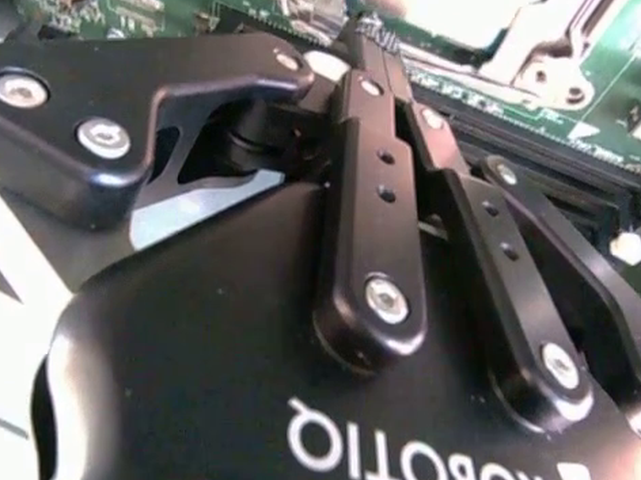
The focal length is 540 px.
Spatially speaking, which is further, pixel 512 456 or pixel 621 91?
pixel 621 91

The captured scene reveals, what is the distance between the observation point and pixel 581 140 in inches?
6.32

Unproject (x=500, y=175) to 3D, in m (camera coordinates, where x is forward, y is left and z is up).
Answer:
(0.109, -0.036, 0.013)

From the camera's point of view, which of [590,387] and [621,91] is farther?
[621,91]

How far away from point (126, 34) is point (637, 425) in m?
0.19

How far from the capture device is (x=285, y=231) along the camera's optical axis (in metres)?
0.07

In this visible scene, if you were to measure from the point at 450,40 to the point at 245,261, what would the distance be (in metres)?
0.11

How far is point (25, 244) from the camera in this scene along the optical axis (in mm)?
66

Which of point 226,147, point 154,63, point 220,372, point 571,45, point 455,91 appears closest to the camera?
point 220,372

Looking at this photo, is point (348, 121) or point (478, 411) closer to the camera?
point (478, 411)

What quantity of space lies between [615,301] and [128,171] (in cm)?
8.0

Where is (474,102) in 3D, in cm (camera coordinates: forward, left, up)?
(16.3, -4.7, 4.2)

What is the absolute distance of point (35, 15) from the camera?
195 millimetres

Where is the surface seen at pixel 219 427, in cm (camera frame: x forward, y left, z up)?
(5.0, 0.9, -1.7)

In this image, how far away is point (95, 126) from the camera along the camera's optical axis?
0.223 feet

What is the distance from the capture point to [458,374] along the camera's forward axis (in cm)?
6.7

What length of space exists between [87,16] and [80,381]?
0.18m

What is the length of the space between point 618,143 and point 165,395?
0.502 ft

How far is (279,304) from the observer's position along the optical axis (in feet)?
0.21

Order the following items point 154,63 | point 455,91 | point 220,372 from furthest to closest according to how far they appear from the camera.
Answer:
point 455,91
point 154,63
point 220,372

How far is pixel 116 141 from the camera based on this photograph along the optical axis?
2.67 inches

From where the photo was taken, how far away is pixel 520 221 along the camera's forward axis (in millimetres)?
104

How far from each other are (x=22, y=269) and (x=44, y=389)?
19 mm
